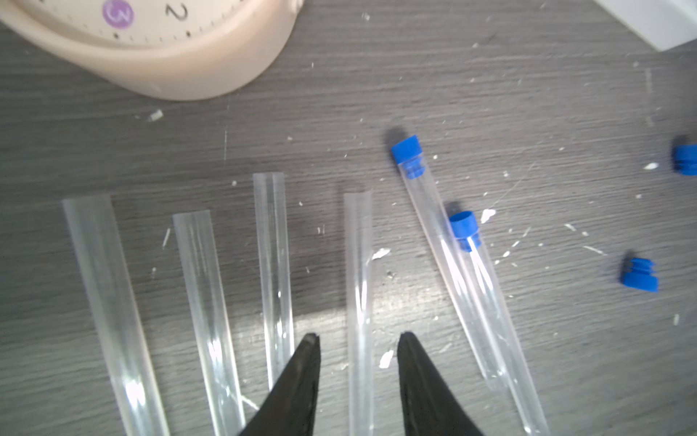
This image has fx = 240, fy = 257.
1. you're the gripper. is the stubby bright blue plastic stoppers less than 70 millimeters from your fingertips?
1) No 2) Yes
1
